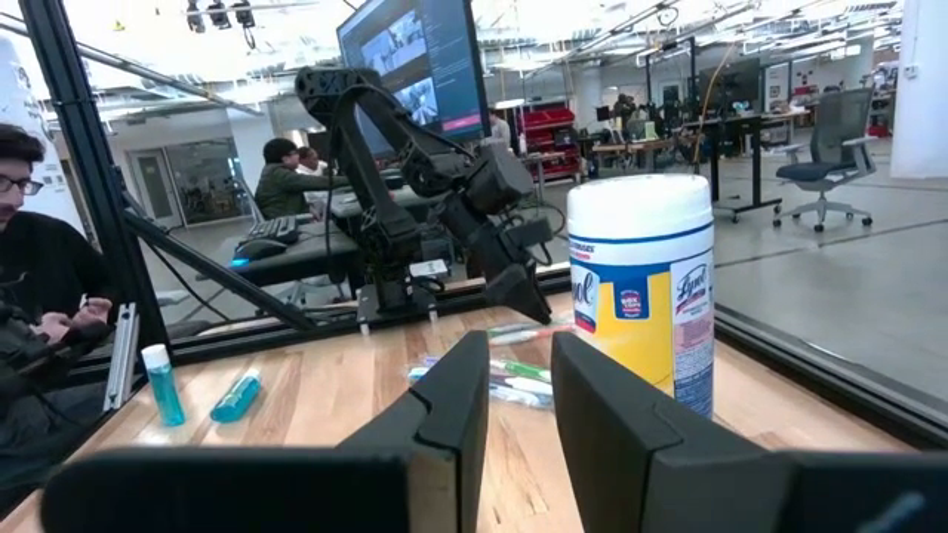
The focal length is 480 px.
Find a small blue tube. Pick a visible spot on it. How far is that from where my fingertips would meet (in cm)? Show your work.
Where the fingertips would meet: at (520, 350), depth: about 10.9 cm
Small blue tube: at (228, 412), depth: about 53.3 cm
Ahead = object depth - fingertip depth = 53.3 - 10.9 = 42.4 cm
Right of the fingertips: about -28.3 cm
Down from the fingertips: about 14.1 cm
Straight-line distance = sqrt(ahead^2 + right^2 + down^2) = sqrt(42.4^2 + (-28.3)^2 + 14.1^2) = 52.9 cm
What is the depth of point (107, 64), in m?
4.387
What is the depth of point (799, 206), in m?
4.491
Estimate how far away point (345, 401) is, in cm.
54.4
